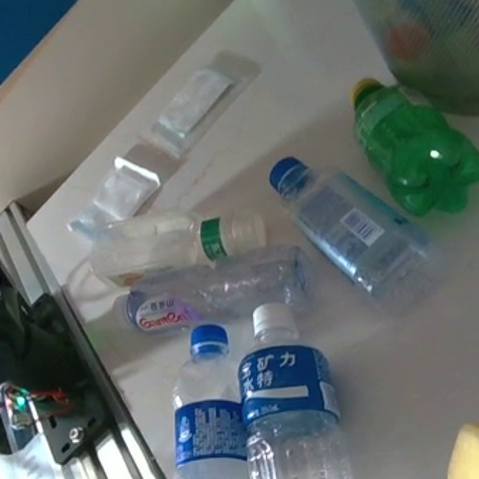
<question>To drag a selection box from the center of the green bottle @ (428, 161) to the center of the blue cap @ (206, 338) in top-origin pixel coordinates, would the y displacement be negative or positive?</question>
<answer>Positive.</answer>
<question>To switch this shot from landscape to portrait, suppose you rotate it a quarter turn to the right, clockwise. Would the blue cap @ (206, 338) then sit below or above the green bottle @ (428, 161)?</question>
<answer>Above.</answer>
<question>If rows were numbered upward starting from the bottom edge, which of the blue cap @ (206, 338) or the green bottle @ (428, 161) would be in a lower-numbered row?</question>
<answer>The blue cap.</answer>
